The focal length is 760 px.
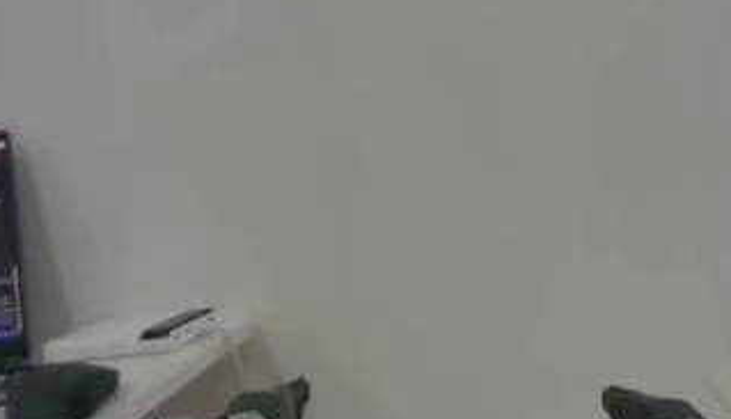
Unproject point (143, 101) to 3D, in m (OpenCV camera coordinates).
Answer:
(-0.240, -0.117, 0.845)

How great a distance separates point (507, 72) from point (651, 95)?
0.460 feet

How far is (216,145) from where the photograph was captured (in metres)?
0.825

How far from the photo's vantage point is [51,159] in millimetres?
881

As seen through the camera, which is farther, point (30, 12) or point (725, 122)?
point (30, 12)

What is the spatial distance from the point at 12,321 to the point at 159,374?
0.888ft

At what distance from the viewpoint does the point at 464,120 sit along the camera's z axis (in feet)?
2.461

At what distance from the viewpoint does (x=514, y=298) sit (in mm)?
751

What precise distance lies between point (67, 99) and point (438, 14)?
0.428m

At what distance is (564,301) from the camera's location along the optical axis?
0.737m

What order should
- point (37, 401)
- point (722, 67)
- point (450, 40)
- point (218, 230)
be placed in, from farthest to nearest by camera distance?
point (218, 230) > point (450, 40) > point (722, 67) > point (37, 401)

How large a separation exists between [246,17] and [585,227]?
413 mm

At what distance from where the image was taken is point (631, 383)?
0.726m

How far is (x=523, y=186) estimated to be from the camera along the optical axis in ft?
2.424

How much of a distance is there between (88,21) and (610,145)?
1.896 ft

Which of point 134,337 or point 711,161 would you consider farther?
point 134,337

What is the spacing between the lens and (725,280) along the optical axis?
69.4 cm

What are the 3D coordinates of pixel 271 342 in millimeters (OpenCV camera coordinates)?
(-99, 143, 824)

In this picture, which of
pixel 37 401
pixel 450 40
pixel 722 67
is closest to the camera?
pixel 37 401

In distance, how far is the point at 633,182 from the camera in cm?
71.0

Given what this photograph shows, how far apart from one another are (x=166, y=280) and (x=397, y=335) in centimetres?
26.6

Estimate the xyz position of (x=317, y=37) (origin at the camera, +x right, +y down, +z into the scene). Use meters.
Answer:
(-0.048, -0.177, 0.785)

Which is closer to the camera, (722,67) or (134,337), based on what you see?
(722,67)
